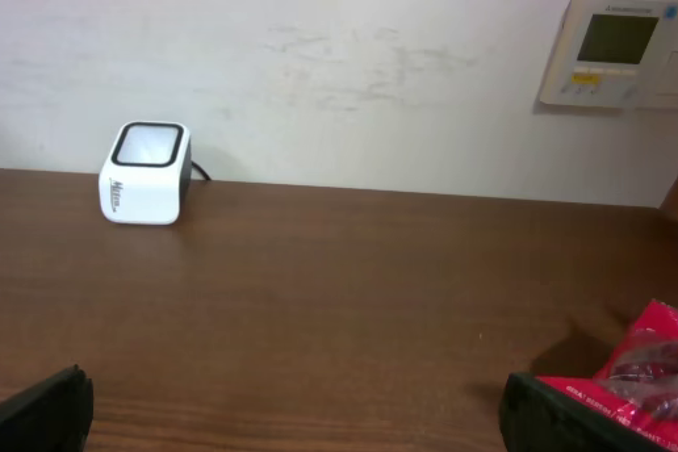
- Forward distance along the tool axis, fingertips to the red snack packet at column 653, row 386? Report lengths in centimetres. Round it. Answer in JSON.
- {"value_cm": 11}
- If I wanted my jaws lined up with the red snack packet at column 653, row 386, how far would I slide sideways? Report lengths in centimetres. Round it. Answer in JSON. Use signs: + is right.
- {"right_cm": 20}
